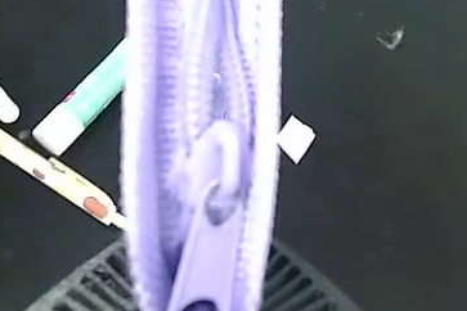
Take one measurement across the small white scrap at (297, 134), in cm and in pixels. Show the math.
Physical size ~ 2.5 cm
Endpoints: (284, 152), (306, 123)
Size in pixels = sqrt((306 - 284)**2 + (152 - 123)**2) = 36 px
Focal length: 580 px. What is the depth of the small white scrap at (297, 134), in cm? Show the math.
Distance = focal length * physical size / size in pixels = 580 * 2.5 / 36 = 40.3 cm
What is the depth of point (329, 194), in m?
0.37
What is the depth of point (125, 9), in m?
0.37
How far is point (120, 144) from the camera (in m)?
0.34
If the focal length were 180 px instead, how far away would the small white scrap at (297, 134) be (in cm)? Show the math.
Distance = focal length * physical size / size in pixels = 180 * 2.5 / 36 = 12.5 cm
